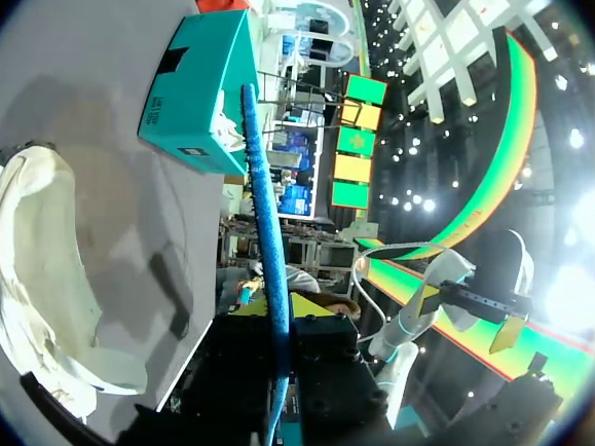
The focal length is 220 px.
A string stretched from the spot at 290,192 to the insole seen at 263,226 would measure 6.756m.
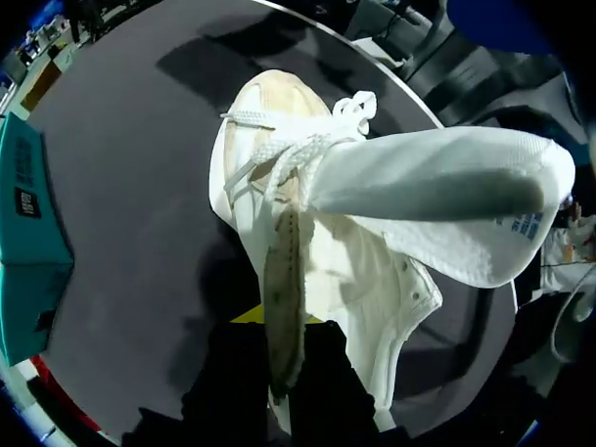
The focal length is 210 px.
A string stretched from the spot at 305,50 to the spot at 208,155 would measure 0.266m.
